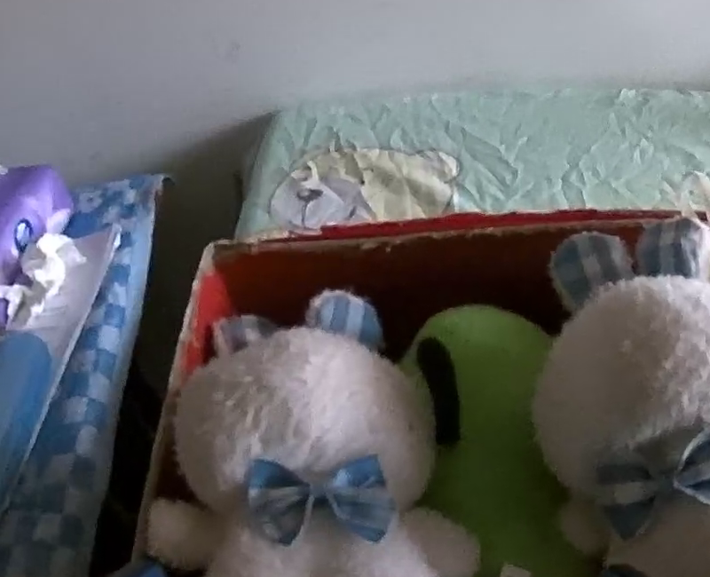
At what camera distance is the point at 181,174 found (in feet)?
2.340

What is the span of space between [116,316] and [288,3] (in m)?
0.327

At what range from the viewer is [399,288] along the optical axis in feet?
0.940

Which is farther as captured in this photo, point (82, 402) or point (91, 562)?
point (82, 402)

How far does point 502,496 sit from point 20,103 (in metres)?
0.670

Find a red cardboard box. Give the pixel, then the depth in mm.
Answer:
[455, 236], 273 mm

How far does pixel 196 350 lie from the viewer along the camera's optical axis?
0.256 m

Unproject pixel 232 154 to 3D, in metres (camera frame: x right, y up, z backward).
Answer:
(-0.131, 0.146, -0.696)

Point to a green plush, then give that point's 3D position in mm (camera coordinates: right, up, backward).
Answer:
(482,396), at (44, -36, -221)

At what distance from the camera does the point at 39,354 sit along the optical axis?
0.442m

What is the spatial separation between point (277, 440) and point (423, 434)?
4.7 cm

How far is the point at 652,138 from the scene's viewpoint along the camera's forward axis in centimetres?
54.1

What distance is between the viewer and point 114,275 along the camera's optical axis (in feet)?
1.686

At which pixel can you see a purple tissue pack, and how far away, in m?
(11,227), 0.505 m

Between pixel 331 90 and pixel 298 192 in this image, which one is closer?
pixel 298 192

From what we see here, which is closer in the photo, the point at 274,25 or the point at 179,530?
the point at 179,530

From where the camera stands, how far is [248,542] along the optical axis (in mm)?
167

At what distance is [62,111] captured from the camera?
65.6cm

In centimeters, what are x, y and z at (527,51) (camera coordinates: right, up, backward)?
(16.2, 23.6, -60.2)

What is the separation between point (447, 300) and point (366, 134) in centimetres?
33.2
